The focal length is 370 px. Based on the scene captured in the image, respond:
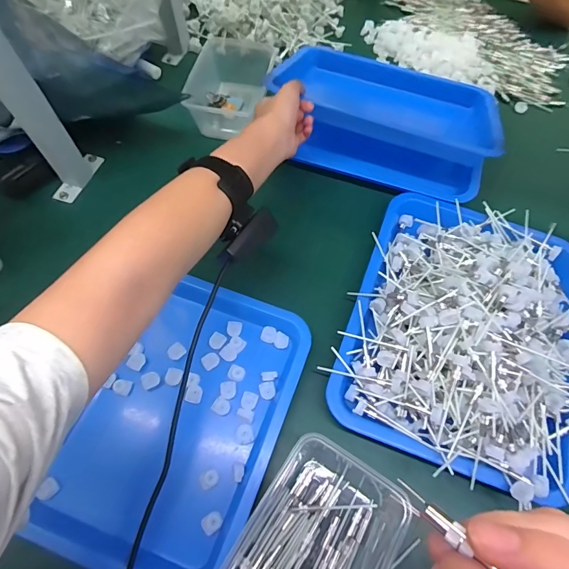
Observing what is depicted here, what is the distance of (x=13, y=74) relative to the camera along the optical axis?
0.423 meters

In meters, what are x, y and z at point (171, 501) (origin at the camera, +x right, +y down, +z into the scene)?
(-0.109, 0.211, 0.357)

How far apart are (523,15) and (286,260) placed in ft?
2.896

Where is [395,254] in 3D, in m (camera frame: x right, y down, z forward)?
(0.142, -0.038, 0.460)

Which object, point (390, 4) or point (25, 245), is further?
point (390, 4)

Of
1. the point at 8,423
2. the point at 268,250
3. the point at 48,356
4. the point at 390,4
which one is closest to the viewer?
the point at 8,423

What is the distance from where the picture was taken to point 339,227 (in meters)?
0.524

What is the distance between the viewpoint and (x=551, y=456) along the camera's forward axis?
13.76 inches

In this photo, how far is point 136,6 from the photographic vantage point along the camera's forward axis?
59.8 centimetres

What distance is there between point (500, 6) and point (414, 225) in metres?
0.731

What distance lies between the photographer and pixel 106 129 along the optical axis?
0.571 m

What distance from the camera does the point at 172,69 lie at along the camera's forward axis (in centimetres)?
68.5

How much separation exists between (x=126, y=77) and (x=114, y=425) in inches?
20.85

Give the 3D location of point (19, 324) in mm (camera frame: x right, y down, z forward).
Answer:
(-153, 24, 220)

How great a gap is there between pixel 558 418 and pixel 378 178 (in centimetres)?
36.6

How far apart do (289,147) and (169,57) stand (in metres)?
0.416

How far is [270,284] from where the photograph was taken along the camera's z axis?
508 mm

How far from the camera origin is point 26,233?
522mm

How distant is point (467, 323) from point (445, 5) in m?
0.742

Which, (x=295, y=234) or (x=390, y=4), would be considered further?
(x=390, y=4)

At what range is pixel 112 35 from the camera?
23.67 inches

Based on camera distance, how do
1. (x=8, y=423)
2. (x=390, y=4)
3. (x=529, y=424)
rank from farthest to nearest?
(x=390, y=4)
(x=529, y=424)
(x=8, y=423)

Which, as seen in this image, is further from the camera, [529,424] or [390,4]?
[390,4]
